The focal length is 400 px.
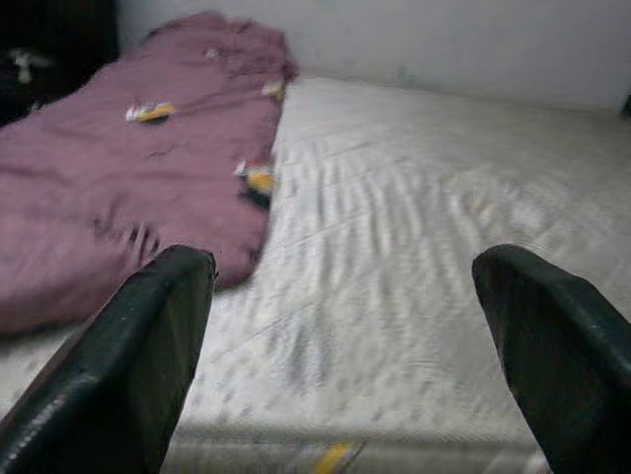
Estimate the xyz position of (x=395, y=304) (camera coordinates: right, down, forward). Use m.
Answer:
(0.081, 0.074, 0.408)

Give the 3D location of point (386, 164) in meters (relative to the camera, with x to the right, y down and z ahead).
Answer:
(0.133, -0.126, 0.751)

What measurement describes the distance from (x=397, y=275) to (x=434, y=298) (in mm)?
49

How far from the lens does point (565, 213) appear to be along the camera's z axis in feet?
2.17

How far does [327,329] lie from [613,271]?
411 millimetres

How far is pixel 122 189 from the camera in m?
0.49

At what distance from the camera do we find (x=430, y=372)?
33.9 centimetres

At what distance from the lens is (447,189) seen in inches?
27.03

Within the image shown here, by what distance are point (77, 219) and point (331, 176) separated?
0.40 meters

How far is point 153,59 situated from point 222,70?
0.17 meters

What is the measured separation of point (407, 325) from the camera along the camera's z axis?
38.5cm

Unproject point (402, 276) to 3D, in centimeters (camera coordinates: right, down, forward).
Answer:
(9.8, 5.0, 45.2)

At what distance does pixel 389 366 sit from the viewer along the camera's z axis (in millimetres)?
338

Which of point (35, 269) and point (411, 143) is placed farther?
point (411, 143)

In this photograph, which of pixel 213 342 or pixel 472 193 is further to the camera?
pixel 472 193

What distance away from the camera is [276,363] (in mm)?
325

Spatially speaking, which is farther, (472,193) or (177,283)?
(472,193)

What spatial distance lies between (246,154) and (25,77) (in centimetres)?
83.2

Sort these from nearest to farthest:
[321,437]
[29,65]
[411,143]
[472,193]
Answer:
[321,437]
[472,193]
[411,143]
[29,65]

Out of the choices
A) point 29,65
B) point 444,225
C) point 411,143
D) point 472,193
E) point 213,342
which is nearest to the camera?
point 213,342

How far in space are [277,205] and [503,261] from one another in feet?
1.57

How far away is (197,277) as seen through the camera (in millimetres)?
88

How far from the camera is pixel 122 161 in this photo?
1.841ft
